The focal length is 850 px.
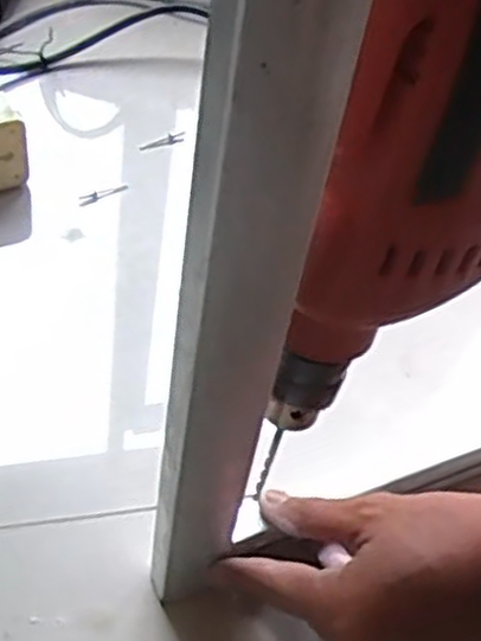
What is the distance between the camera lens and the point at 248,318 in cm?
26.9

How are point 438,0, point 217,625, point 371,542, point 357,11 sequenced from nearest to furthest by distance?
1. point 357,11
2. point 438,0
3. point 371,542
4. point 217,625

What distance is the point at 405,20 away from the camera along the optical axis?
0.735 ft

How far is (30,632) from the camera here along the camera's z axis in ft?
1.307

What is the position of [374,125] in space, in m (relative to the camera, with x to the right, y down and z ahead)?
(0.037, -0.055, 0.242)

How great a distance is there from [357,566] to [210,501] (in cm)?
6.4

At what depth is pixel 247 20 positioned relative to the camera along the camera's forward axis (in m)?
0.182

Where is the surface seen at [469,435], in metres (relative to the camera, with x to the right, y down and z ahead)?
(0.119, 0.060, 0.459)

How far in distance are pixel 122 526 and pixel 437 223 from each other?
0.818 ft

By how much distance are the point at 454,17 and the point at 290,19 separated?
59 mm

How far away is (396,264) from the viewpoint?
0.276m

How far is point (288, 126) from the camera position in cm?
21.4

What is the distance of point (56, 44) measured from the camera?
2.227 ft

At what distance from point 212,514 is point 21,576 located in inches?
4.55

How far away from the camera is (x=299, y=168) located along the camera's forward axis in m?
0.228

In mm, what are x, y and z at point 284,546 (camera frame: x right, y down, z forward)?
(21, 111, 424)

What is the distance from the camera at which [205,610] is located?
0.415 m

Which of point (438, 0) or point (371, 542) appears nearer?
point (438, 0)

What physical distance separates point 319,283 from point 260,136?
0.076 m

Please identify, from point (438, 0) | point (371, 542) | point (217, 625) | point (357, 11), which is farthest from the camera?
point (217, 625)

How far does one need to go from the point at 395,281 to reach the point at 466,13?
0.088 m
